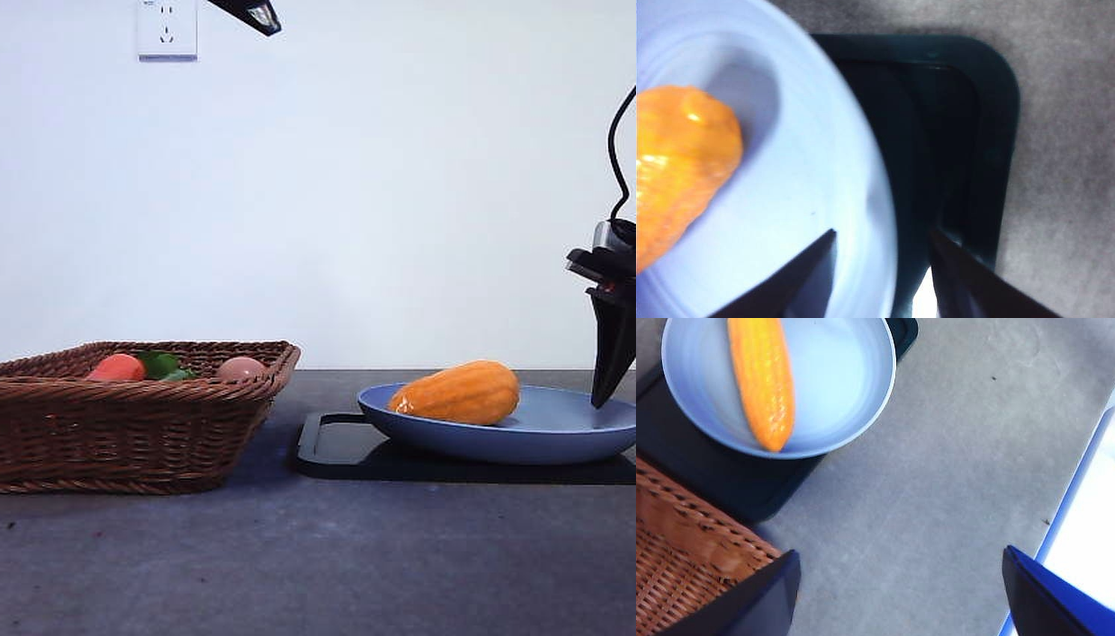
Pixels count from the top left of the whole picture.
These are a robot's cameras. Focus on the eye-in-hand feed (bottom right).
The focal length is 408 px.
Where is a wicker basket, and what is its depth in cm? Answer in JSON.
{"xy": [662, 560], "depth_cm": 32.1}
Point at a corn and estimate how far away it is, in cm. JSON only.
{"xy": [762, 371], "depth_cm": 35.2}
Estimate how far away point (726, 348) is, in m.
0.383
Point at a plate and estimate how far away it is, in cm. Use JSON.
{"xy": [842, 362], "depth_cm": 41.0}
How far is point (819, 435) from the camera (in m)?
0.382
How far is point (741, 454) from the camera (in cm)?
36.3
